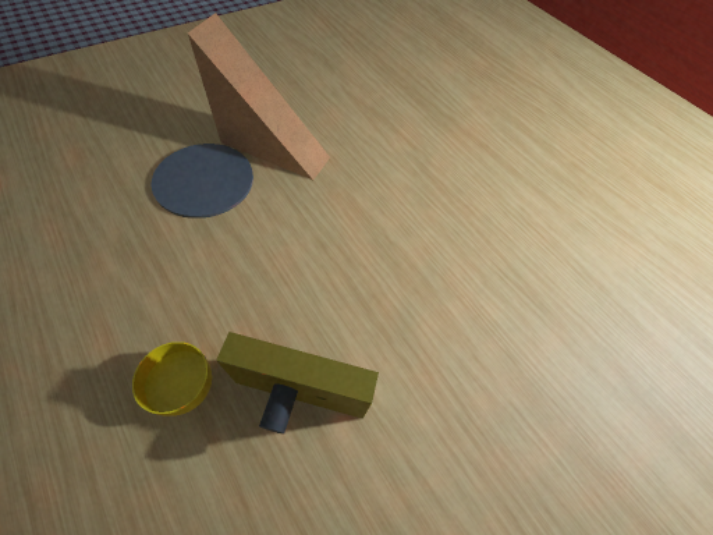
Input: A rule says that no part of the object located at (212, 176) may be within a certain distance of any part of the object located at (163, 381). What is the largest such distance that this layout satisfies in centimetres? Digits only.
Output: 13.6
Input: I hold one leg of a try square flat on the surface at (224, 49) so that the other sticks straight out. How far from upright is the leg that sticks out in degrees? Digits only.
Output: 45
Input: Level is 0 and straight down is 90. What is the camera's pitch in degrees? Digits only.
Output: 59
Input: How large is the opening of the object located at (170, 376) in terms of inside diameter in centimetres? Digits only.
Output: 5.0
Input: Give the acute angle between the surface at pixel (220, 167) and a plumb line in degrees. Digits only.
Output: 90
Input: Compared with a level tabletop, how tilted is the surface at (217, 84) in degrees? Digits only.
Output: 90
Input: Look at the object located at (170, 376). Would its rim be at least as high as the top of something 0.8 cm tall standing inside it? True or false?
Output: True.
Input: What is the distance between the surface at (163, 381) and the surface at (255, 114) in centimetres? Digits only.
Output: 25.5
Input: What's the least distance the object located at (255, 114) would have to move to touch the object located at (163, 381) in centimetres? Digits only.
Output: 21.2
